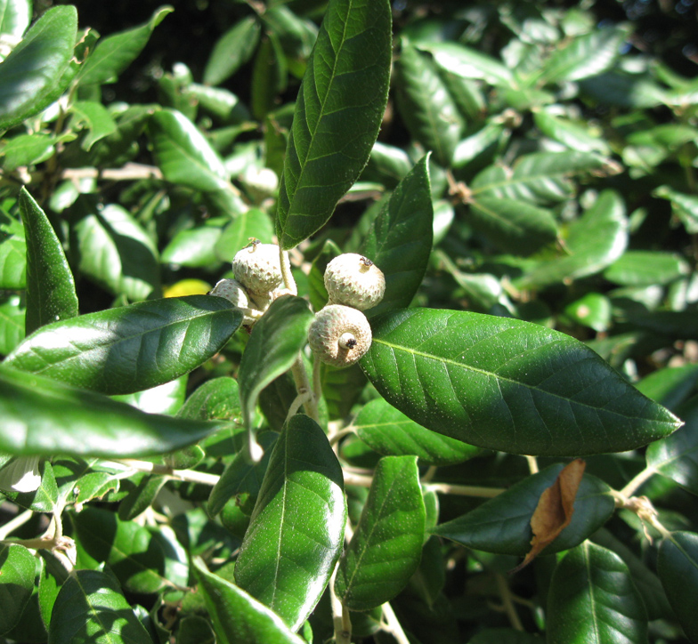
Teleop here, how wide is the fuzzy white acorn located at <339, 335> so I can set the jaws?
0.5 in
How wide is the glossy green leaf located at <507, 386> from the gripper's point of view?
A. 1.1 in
B. 0.5 in
C. 0.3 in
D. 0.7 in
A
How far into the scene is the glossy green leaf located at <507, 386>, counting from the camera?
A. 6.3 in
B. 3.0 in
C. 13.2 in
A
Would you say the brown dried leaf located at <554, 510> or the cluster of acorns is farther from the camera?
A. the cluster of acorns
B. the brown dried leaf
B
Estimate the camera's range to the fuzzy white acorn located at <339, 335>.
A. 6.5 in
B. 4.0 in
A
